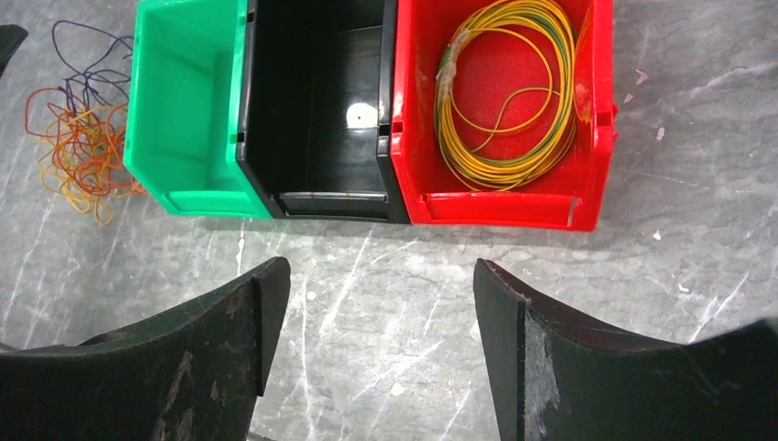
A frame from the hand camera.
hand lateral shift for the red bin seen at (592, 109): 10.7 centimeters right
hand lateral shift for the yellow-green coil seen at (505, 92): 8.6 centimeters right
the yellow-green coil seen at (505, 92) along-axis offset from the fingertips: 18.1 centimeters
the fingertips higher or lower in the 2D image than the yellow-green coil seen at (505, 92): lower
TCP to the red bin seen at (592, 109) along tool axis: 9.5 centimeters
